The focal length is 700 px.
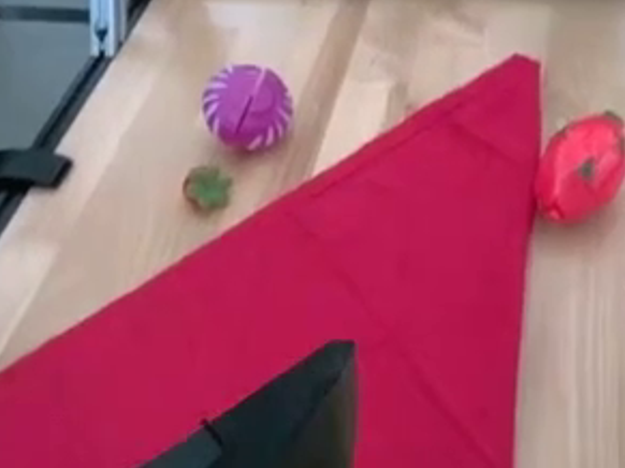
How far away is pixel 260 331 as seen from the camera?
37.9 centimetres

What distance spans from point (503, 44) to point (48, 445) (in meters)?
0.383

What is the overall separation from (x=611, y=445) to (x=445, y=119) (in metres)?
0.233

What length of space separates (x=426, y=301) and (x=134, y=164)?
0.226 meters

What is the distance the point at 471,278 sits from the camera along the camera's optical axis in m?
0.370

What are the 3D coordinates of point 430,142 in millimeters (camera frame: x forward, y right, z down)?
(438, 76, -58)

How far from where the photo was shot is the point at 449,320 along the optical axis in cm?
35.6

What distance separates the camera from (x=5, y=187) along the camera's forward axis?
492 millimetres

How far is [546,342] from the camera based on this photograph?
0.341 m

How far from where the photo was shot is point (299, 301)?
0.385m

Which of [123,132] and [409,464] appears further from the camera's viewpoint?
[123,132]

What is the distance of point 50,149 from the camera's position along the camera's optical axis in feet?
1.660

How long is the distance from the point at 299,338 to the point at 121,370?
94mm

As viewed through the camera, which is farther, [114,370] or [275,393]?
[114,370]

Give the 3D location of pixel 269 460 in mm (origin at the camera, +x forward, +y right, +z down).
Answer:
(67, -4, 22)

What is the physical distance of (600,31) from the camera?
48.3 cm

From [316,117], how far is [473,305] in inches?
7.36

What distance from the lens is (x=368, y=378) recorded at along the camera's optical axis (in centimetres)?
34.8

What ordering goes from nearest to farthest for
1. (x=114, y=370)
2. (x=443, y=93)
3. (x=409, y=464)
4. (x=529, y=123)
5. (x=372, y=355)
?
(x=409, y=464) < (x=372, y=355) < (x=114, y=370) < (x=529, y=123) < (x=443, y=93)

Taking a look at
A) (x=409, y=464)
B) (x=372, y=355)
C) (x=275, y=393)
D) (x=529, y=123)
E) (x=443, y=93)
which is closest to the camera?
(x=275, y=393)

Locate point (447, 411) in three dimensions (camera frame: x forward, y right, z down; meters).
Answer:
(0.327, 0.066, 0.086)

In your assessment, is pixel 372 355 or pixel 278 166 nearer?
pixel 372 355

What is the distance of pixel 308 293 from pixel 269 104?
13.0 centimetres
